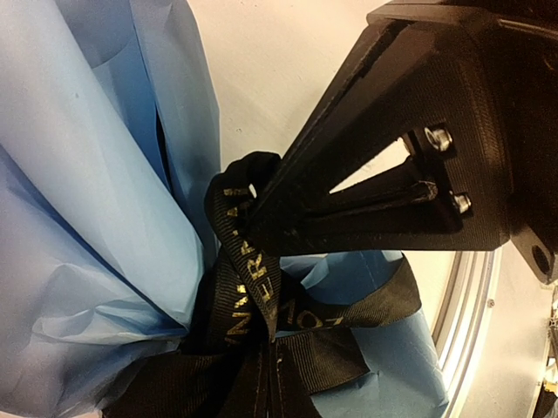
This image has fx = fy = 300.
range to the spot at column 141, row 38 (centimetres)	9
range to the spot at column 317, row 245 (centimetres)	9
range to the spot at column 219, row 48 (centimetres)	19
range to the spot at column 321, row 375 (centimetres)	10
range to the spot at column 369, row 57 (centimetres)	7
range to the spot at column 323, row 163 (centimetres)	7
